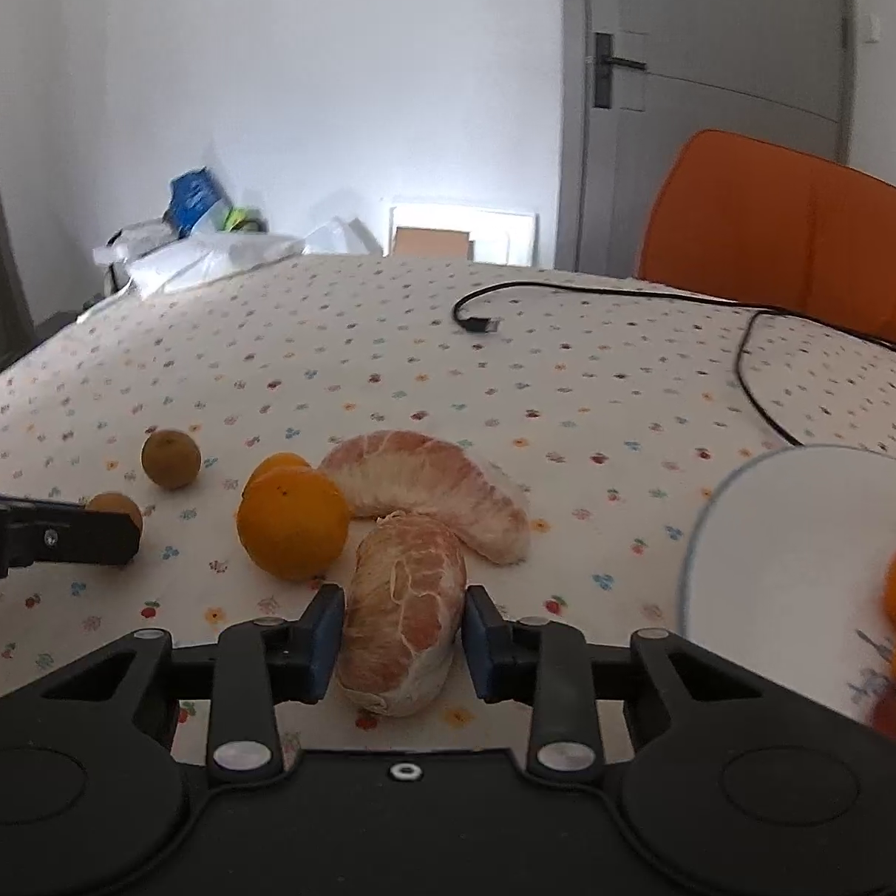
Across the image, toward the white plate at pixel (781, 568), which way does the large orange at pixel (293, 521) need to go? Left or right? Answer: Right.
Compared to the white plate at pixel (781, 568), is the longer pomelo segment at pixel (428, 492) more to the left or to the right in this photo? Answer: Left.
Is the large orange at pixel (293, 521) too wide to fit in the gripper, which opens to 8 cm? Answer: Nope.
